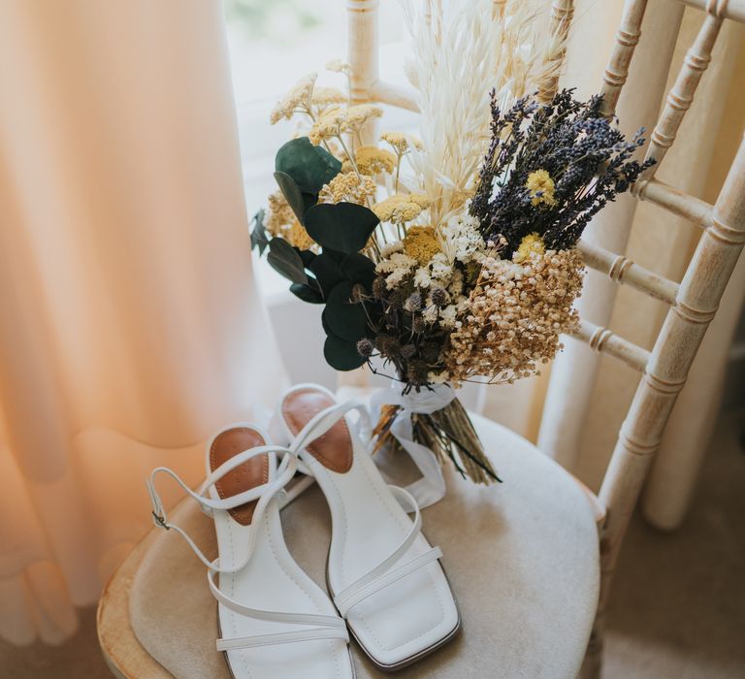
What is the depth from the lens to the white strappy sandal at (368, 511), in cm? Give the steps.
Opposite edges: (318, 385), (404, 666)
Real size across the line of sight: about 30.8 cm
Size in pixels = sqrt((404 - 318)^2 + (666 - 385)^2) = 294 px
Focal length: about 730 px
Depth = focal length * real size / size in pixels = 730 * 30.8 / 294 = 76.5 cm
